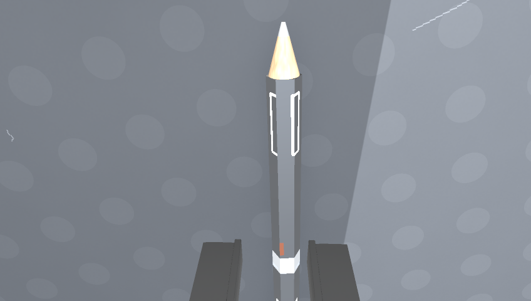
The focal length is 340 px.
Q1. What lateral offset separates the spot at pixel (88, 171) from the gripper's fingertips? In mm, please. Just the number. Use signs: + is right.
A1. -67

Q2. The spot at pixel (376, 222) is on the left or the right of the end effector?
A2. right

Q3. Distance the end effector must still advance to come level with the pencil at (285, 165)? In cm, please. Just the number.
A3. 1.2

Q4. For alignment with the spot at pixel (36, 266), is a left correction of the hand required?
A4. Yep

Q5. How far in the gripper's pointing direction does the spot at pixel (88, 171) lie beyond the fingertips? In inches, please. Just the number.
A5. 0.7

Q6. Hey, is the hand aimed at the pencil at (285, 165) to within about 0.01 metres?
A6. Nope

